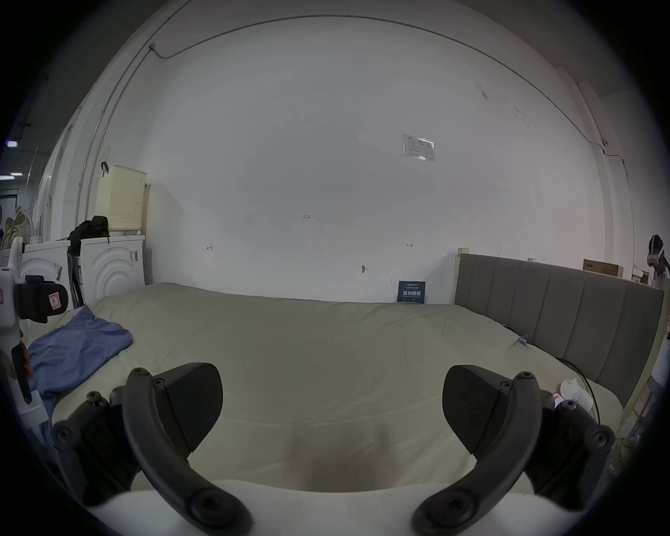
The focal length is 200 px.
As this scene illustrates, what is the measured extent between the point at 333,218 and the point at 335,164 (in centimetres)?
32.0

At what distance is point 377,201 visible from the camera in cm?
107.8

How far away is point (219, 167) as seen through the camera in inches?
40.56

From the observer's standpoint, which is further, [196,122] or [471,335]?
[196,122]

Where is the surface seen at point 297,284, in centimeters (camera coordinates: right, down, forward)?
(-22.1, 9.2, 113.1)

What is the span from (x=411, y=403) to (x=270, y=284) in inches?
38.71

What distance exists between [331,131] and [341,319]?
1063mm

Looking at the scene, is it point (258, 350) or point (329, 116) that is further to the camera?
point (329, 116)

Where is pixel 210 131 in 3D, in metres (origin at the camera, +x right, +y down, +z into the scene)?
(-0.871, -0.951, 0.983)

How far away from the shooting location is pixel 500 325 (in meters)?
0.598

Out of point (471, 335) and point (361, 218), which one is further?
point (361, 218)

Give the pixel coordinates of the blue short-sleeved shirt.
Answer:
(77,350)

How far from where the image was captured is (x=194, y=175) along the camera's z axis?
1031mm

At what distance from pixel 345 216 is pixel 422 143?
711 millimetres

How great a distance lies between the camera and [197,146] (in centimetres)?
99.8

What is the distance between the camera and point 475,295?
0.841 metres

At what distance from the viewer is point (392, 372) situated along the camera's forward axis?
1.448 ft

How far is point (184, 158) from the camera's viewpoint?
1.008 metres
